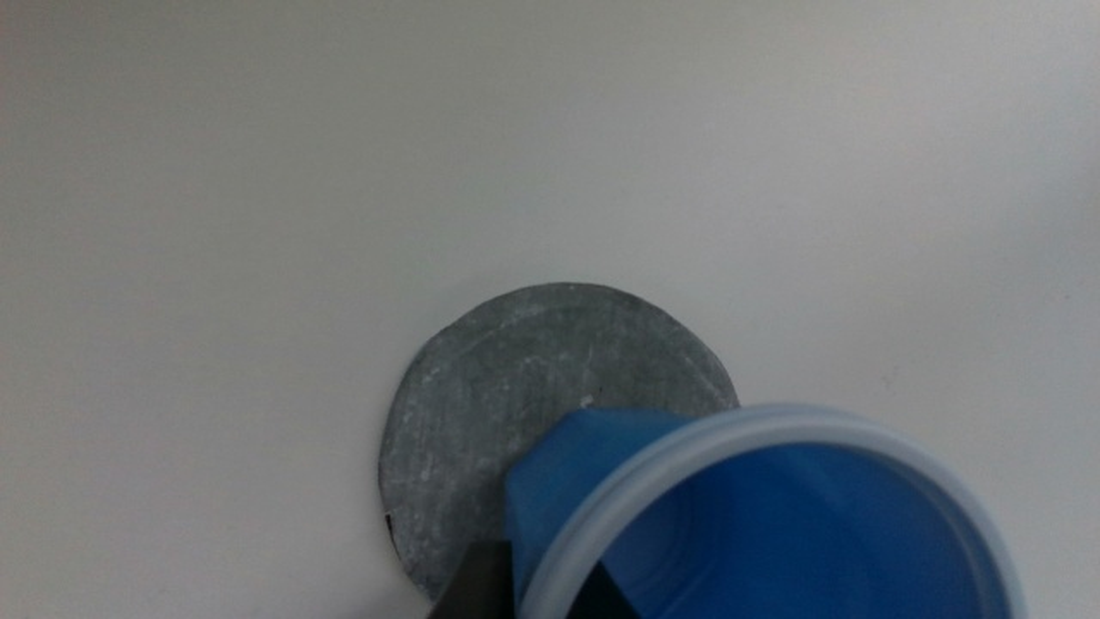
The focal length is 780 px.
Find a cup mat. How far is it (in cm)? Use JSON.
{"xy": [514, 387], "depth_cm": 18.1}
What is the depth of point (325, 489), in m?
0.18
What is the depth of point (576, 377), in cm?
18.3
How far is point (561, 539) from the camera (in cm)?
10.0
